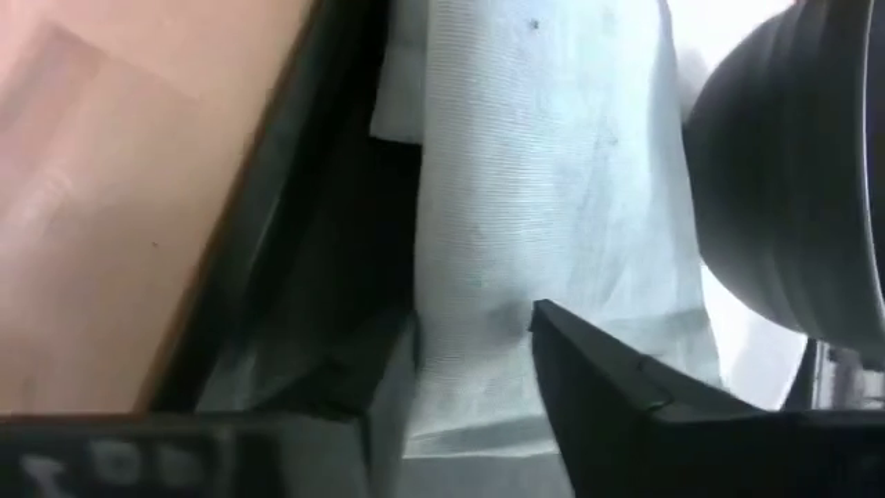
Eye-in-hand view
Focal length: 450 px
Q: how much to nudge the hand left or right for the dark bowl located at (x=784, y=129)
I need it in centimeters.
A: 9.9 cm right
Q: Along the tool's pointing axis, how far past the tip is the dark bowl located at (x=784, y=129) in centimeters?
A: 5.1 cm
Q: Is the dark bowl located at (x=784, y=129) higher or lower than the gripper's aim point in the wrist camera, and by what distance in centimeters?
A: 4.2 cm up
